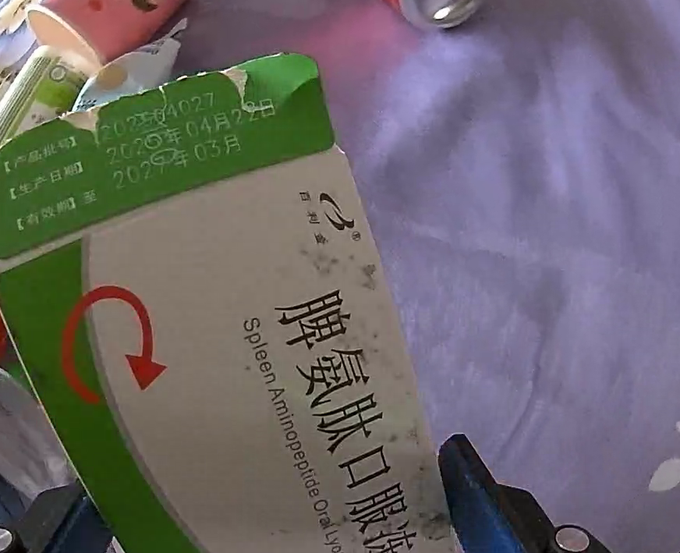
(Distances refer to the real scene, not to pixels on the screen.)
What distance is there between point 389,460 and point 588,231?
14.4 cm

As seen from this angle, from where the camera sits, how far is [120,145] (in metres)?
0.079

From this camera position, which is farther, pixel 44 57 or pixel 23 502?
pixel 44 57

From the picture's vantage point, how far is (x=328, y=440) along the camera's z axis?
0.090 m

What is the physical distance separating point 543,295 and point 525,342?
0.021m

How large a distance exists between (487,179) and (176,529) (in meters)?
0.175

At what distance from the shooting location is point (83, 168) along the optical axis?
7.7 cm

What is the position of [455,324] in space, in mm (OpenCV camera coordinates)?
(45, 18, 180)

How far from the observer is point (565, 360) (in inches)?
6.73

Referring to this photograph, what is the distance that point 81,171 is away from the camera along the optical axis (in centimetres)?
7.7

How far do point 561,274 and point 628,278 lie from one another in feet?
0.106

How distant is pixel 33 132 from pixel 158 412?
0.059m

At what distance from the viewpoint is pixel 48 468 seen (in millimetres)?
175

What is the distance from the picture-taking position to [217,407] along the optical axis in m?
0.085

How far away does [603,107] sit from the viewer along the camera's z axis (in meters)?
0.200

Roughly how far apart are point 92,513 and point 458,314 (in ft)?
0.472

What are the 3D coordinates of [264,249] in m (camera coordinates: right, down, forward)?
(-0.014, -0.005, 0.087)

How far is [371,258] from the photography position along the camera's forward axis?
3.64 inches

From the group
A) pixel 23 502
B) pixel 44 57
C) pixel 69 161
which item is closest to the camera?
pixel 69 161

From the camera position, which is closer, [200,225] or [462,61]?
[200,225]

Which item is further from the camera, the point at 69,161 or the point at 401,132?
the point at 401,132

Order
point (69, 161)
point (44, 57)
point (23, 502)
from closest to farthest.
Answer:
1. point (69, 161)
2. point (23, 502)
3. point (44, 57)

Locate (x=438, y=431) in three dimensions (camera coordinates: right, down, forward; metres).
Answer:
(0.038, 0.057, 0.169)
